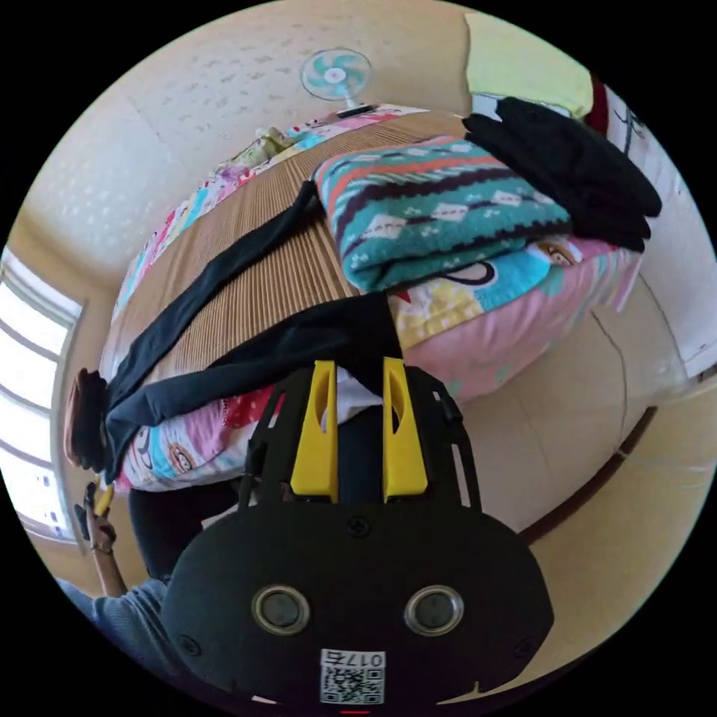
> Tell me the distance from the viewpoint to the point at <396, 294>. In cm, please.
Estimated at 22.5 centimeters.
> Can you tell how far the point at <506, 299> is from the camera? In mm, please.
Roughly 195 millimeters.
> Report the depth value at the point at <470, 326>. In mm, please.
The depth is 204 millimeters.
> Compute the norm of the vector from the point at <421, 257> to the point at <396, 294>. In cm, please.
My estimate is 5.0 centimeters.
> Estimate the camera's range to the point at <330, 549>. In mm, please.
It's about 39 millimeters away.
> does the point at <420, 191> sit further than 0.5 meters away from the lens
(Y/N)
N
